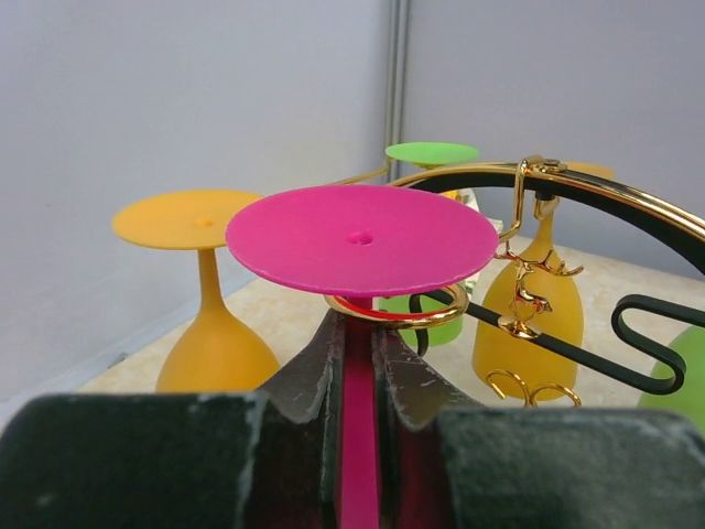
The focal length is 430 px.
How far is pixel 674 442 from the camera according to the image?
0.032 m

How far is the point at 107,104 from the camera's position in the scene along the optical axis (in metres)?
0.437

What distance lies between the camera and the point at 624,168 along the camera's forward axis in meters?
0.707

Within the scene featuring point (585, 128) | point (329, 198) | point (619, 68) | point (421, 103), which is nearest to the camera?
point (329, 198)

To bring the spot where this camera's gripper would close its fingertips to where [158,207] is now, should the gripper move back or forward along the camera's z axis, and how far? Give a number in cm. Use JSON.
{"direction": "forward", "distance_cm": 6.6}

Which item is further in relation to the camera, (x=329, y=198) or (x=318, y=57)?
(x=318, y=57)

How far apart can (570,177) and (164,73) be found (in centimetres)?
45.6

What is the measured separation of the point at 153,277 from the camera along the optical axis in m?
0.541

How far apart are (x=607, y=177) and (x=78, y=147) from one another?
0.468 metres

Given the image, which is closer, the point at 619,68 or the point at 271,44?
the point at 271,44

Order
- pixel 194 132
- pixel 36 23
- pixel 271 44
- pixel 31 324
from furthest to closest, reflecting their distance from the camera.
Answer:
1. pixel 271 44
2. pixel 194 132
3. pixel 31 324
4. pixel 36 23

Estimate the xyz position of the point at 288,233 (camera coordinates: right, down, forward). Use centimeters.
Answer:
(-1.9, -0.9, 11.8)

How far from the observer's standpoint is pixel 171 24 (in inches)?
18.40

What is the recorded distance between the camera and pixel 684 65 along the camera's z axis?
61.5cm

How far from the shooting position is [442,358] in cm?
50.6

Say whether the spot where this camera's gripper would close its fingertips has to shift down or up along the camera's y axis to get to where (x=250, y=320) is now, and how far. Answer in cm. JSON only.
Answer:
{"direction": "down", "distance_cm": 5.3}

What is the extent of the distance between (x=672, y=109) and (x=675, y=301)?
28.8cm

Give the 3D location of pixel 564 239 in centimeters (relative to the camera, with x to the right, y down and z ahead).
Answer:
(38.1, -4.7, 79.1)

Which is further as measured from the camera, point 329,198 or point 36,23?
point 36,23

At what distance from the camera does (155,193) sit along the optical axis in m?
0.511

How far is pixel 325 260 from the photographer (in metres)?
0.106

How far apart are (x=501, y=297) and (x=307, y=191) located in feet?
0.745

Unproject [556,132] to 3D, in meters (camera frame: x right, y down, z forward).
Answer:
(0.346, -0.230, 0.743)

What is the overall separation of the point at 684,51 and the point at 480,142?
0.324 meters

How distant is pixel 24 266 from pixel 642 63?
84.4 cm

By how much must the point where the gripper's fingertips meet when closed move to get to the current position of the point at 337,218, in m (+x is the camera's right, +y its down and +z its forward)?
(-0.007, -0.033, -0.023)

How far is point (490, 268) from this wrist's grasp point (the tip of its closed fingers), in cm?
57.9
